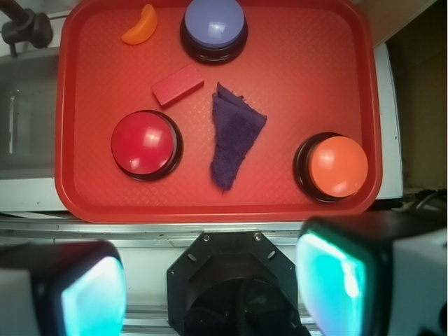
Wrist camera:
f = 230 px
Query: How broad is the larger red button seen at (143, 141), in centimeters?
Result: ~7.3 cm
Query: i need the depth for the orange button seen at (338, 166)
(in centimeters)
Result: ~25.5 cm
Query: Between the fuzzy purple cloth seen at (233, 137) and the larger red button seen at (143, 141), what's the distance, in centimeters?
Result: ~10.4 cm
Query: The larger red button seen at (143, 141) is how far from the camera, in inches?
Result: ~9.9 in
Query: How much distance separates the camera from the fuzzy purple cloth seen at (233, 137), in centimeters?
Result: ~27.6 cm
